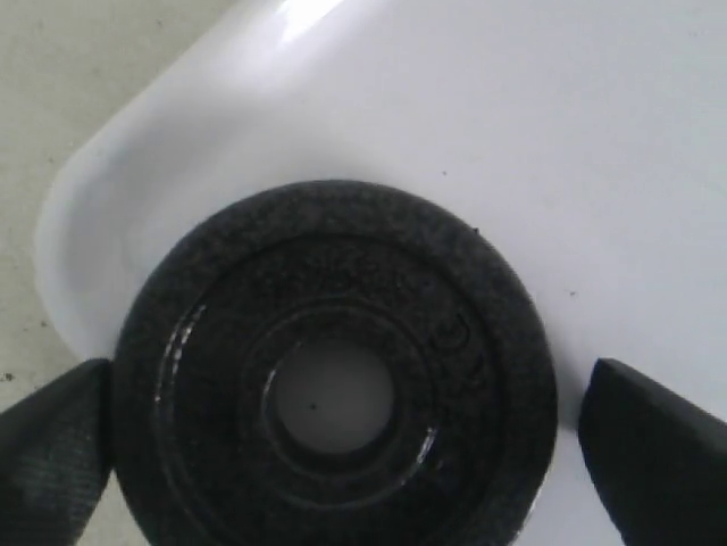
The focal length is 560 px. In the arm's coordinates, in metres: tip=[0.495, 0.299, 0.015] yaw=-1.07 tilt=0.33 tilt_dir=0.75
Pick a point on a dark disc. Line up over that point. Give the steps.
Dark disc: at (228, 477)
Spot straight below the gripper: (358, 398)
Offset right in the image: about -0.025 m
Offset up in the image: about -0.012 m
Image right, in the arm's axes = (cos(yaw), sin(yaw)) = (cos(-1.07), sin(-1.07)) = (0.480, -0.877)
Image up, in the arm's axes = (-sin(yaw), cos(yaw)) = (0.877, 0.480)
Move = offset right * image right + offset up * image up = -0.025 * (0.480, -0.877) + (-0.012) * (0.877, 0.480) = (-0.023, 0.016) m
New position = tip + move = (0.495, 0.299) + (-0.023, 0.016) = (0.472, 0.315) m
Length of the move = sqrt((-0.023)^2 + 0.016^2) = 0.028 m
Lined up before the move (within 0.02 m)? 0.028 >= 0.02, so no
